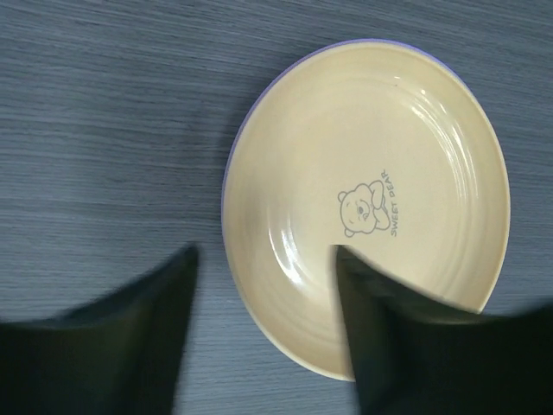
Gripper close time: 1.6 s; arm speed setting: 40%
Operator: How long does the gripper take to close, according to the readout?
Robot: The gripper close time is 1.6 s.
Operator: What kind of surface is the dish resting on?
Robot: It is resting on a dark grey-blue surface with a streaky, wood-grain look.
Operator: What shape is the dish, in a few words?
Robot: Round, like a shallow circle
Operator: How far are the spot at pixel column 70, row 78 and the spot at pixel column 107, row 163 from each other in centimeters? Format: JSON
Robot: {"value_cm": 5.2}
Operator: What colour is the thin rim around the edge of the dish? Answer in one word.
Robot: Purple
